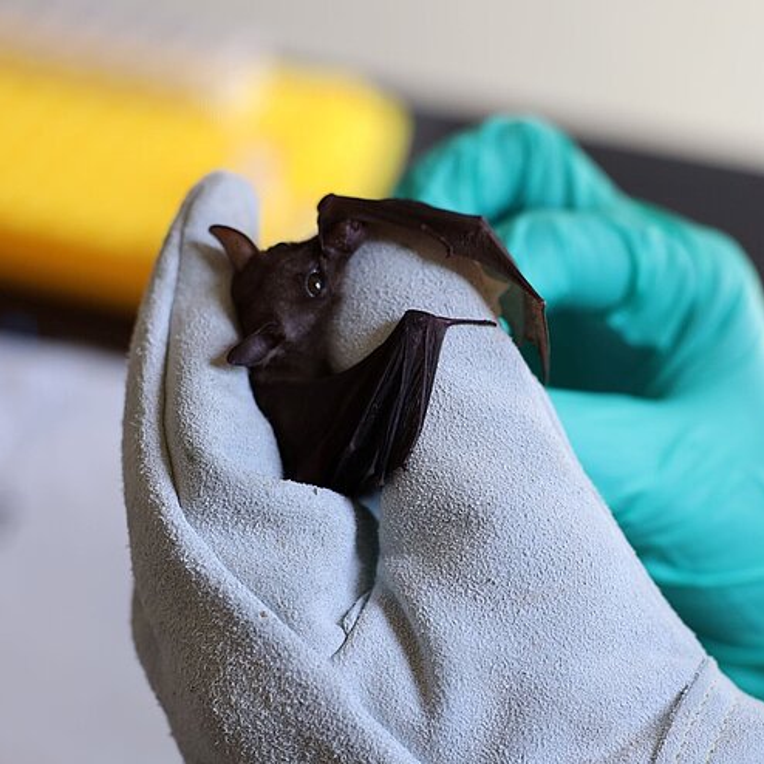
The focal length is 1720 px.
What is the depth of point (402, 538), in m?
0.344
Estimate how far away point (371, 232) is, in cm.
36.2
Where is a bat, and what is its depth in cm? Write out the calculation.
Location: (392, 375)
Edges: (283, 474), (438, 211)
Apparent span = sqrt((438 - 283)**2 + (474 - 211)**2) = 305 px
Physical span ~ 6.3 cm
Depth = focal length * physical span / apparent span = 1720 * 6.3 / 305 = 35.5 cm
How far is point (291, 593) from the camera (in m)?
0.328
